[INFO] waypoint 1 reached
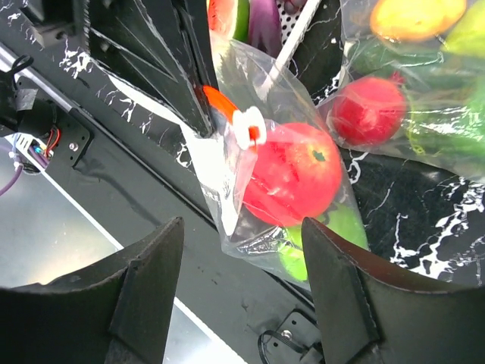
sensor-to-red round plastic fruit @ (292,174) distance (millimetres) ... 208
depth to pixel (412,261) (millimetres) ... 354
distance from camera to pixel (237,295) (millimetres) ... 412
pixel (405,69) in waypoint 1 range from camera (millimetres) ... 312
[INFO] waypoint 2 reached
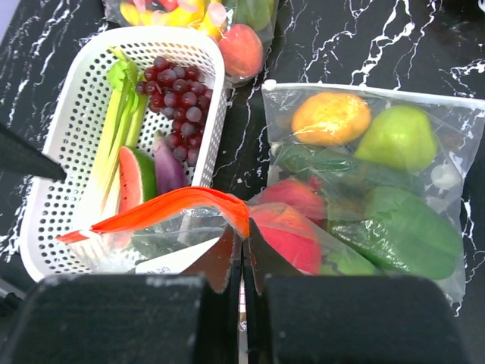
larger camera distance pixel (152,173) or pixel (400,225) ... pixel (152,173)
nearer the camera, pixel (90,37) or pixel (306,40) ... pixel (306,40)
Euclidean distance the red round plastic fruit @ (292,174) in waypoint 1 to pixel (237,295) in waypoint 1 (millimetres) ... 263
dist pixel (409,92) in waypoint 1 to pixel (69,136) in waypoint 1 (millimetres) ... 506
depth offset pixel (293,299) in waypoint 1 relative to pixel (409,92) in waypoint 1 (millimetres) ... 94
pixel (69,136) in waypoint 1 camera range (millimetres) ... 498
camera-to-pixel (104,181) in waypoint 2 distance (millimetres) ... 425
